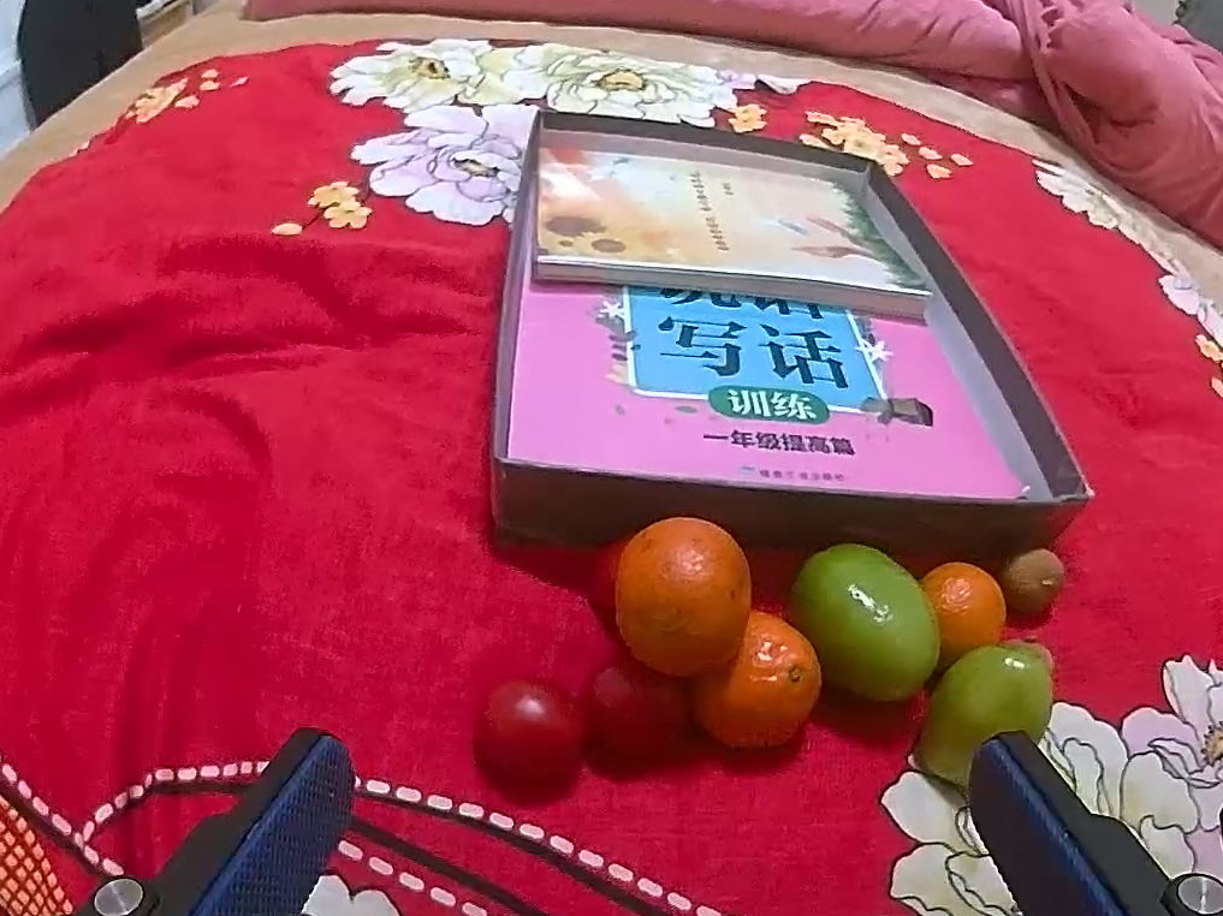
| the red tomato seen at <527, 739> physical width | 3 centimetres |
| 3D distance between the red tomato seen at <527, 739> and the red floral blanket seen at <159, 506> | 16 centimetres |
